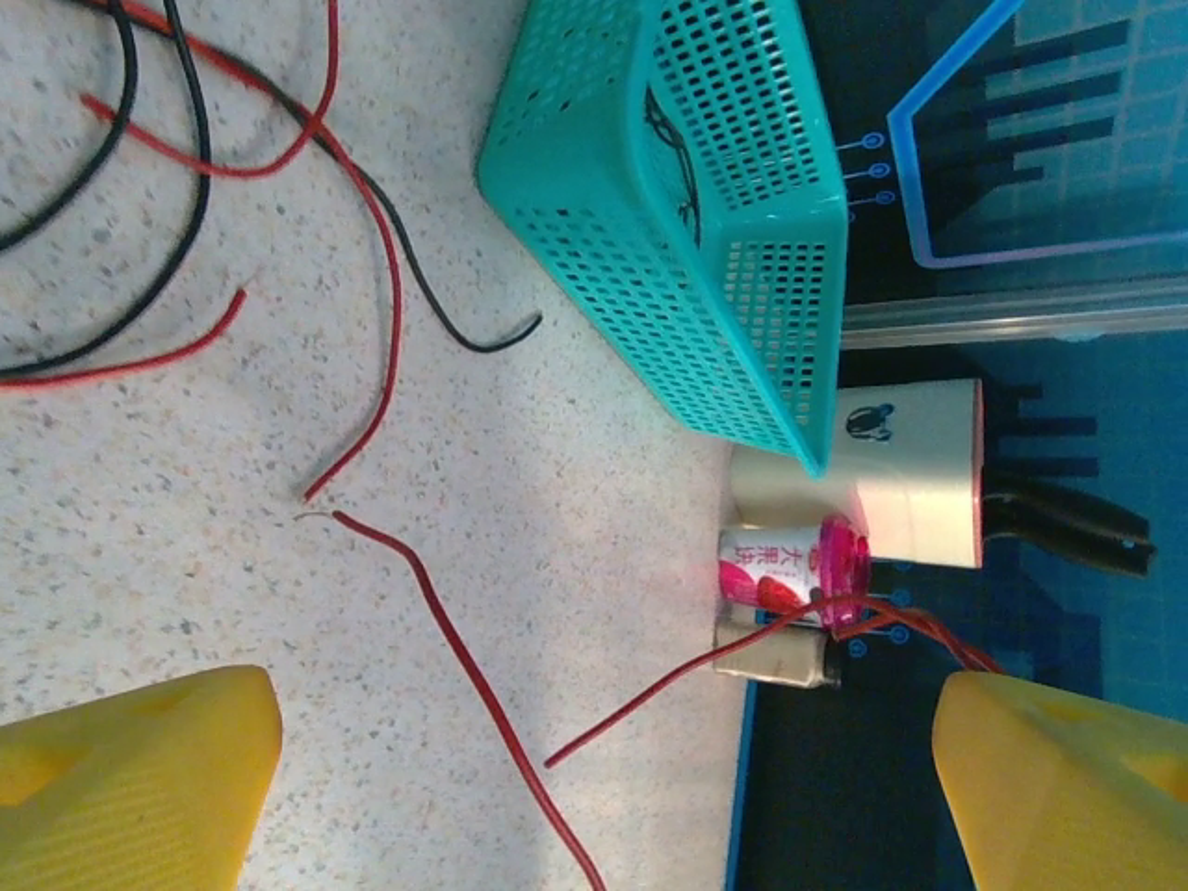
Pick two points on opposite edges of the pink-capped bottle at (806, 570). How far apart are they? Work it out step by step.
Physical size ≈ 12.3 cm
Edges: (721, 570), (869, 570)
Size in pixels = 869 - 721 = 148 px
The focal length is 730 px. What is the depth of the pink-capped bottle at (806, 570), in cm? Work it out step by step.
Distance from the camera = focal length * physical size / size in pixels = 730 * 12.3 / 148 = 60.7 cm
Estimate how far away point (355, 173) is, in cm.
27.3
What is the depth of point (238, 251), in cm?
23.9
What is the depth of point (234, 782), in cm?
8.5
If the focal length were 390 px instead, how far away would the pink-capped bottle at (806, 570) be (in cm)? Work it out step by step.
Distance from the camera = focal length * physical size / size in pixels = 390 * 12.3 / 148 = 32.4 cm
